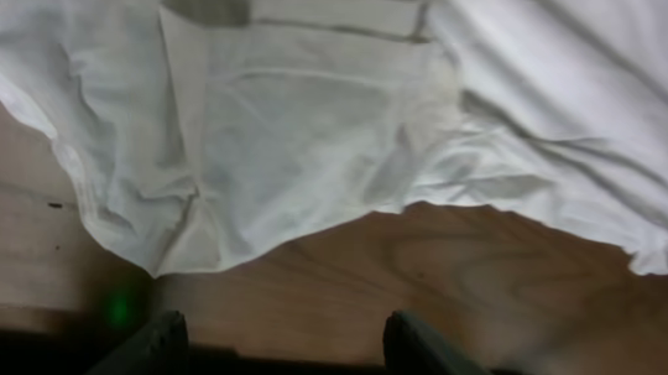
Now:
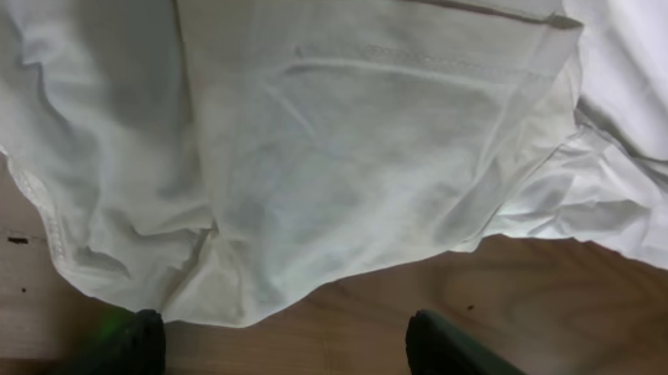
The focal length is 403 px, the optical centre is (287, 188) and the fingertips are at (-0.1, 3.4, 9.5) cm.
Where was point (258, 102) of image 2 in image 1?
[220, 98]
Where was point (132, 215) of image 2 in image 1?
[138, 182]
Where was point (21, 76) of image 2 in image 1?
[69, 83]
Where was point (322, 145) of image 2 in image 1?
[270, 128]
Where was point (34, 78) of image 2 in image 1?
[76, 85]
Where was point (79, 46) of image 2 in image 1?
[105, 64]
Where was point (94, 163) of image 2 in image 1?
[112, 143]
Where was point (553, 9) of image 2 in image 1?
[412, 30]
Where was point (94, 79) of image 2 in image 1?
[114, 85]
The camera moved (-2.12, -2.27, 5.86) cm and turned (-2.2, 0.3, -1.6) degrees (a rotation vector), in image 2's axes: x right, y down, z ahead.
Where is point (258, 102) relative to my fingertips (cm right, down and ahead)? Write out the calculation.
In image 1: (220, 98)
Lens distortion: small
Corrected for the turn = (220, 98) rotated by (2.2, -0.3, 1.6) degrees = (220, 80)
Parallax in x = 220 - 258 = -38 px
Pixels from centre = 220 - 287 = -67 px
Depth = (focal length · move right - pixels from centre · move ahead) / parallax = (403 · (-2.12) - (-67) · 5.86) / (-38) = (-854.36 - (-392.62)) / (-38) = -461.74 / (-38) = 12.2 cm
Right of the camera = (x - centre x) · depth / focal length = (258 - 287) · 12.2 / 403 = -0.9 cm
Down from the camera = (y - centre y) · depth / focal length = (102 - 188) · 12.2 / 403 = -2.6 cm
Offset = (right, down, depth) - fingertips = (-0.9, -2.6, 12.2) - (-0.1, 3.4, 9.5) = (-0.8, -6.0, 2.7) cm
Between the fingers? no
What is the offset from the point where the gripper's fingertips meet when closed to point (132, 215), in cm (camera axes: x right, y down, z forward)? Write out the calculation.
In image 1: (138, 182)
Lens distortion: small
Corrected for the turn = (138, 182) rotated by (2.2, -0.3, 1.6) degrees = (136, 162)
Parallax in y = 162 - 215 = -53 px
Pixels from centre = 162 - 188 = -26 px
Depth = (focal length · move down - pixels from centre · move ahead) / parallax = (403 · (-2.27) - (-26) · 5.86) / (-53) = (-914.81 - (-152.36)) / (-53) = -762.45 / (-53) = 14.4 cm
Right of the camera = (x - centre x) · depth / focal length = (132 - 287) · 14.4 / 403 = -5.5 cm
Down from the camera = (y - centre y) · depth / focal length = (215 - 188) · 14.4 / 403 = 1.0 cm
Offset = (right, down, depth) - fingertips = (-5.5, 1.0, 14.4) - (-0.1, 3.4, 9.5) = (-5.4, -2.4, 4.9) cm
Between the fingers? no
